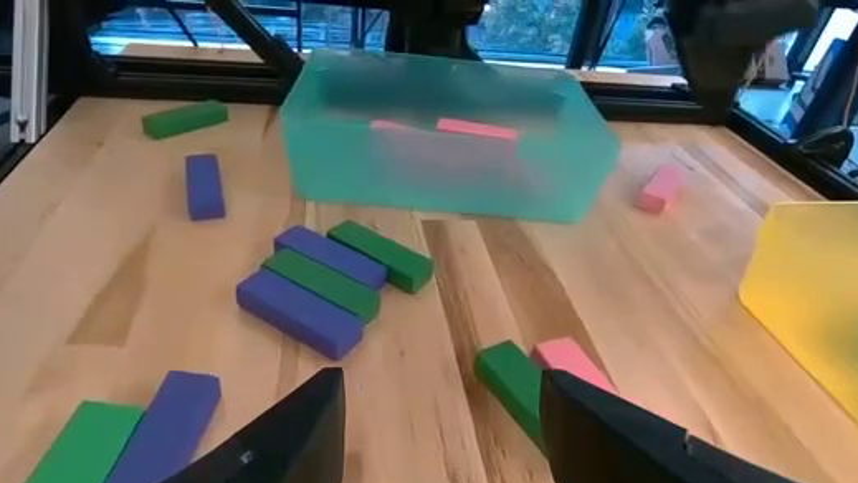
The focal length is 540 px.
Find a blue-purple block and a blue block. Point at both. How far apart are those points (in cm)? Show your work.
Blue-purple block: pixel (305, 316), depth ~ 30.0 cm
Blue block: pixel (298, 239), depth ~ 35.3 cm
Difference in the image plane ~ 5.1 cm
Depth difference = 35.3 - 30.0 = 5.3 cm
Straight-line distance = sqrt(difference in the image plane**2 + depth difference**2) = sqrt(5.1**2 + 5.3**2) = 7.4 cm
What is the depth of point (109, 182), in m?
0.41
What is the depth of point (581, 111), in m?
0.48
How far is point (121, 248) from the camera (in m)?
0.35
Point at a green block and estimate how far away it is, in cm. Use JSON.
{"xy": [73, 468], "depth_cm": 21.6}
